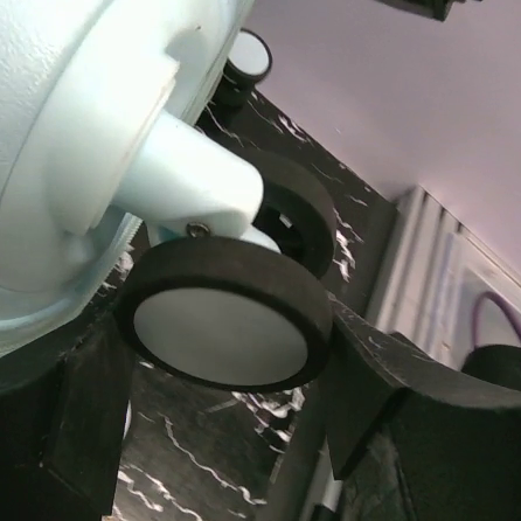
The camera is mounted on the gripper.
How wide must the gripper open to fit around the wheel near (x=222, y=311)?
To fit around the wheel near (x=222, y=311), the fingers should spread 4.8 cm.

